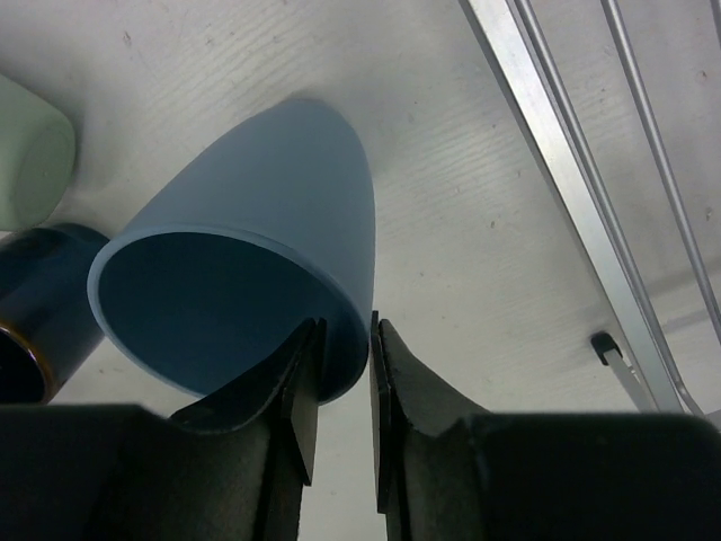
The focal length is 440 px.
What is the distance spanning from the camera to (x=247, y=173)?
0.384 feet

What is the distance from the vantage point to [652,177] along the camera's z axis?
0.655 ft

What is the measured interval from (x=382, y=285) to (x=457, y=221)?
2.10 inches

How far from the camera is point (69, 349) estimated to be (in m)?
0.188

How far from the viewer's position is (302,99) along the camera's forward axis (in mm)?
189

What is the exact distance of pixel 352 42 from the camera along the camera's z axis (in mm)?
177

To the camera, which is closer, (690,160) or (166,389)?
(690,160)

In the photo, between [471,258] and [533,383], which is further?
[533,383]

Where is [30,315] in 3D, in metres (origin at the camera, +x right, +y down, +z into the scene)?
(-0.133, 0.016, 0.171)

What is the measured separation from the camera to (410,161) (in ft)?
0.663

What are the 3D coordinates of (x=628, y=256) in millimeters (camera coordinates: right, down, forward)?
(132, -9, 221)

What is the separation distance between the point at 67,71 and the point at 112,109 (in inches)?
0.86

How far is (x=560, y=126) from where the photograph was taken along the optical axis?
0.096 metres

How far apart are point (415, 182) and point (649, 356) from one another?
12.0 centimetres

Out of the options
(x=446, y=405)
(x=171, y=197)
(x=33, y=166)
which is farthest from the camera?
(x=33, y=166)

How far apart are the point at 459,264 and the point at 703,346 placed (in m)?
0.155

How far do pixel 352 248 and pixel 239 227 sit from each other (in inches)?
1.37

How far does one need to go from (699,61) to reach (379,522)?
1.214 feet

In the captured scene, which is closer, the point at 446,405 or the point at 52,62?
the point at 446,405

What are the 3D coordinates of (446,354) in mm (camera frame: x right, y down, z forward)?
(47, 48, 263)

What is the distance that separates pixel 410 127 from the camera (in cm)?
19.4

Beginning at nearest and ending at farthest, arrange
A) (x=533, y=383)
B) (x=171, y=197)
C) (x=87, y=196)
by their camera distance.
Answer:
(x=171, y=197)
(x=87, y=196)
(x=533, y=383)

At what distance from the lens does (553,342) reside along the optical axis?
0.833ft
